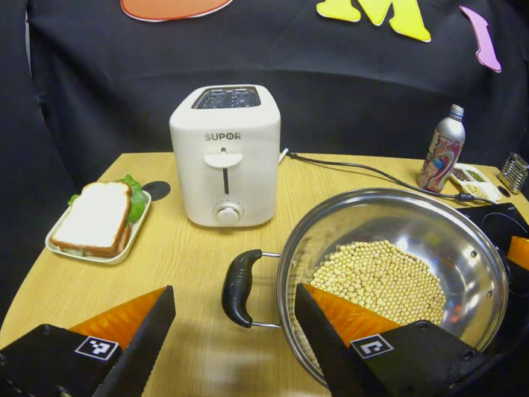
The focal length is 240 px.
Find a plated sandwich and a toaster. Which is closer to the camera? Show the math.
Plated sandwich: pixel (98, 220), depth ≈ 26.1 cm
Toaster: pixel (225, 155), depth ≈ 22.9 cm
Comparison: 22.9 < 26.1
Closer: toaster
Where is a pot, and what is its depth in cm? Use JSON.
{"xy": [397, 231], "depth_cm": 25.0}
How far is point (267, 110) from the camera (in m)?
0.240
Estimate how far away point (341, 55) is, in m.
0.432
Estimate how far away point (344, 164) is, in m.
0.422
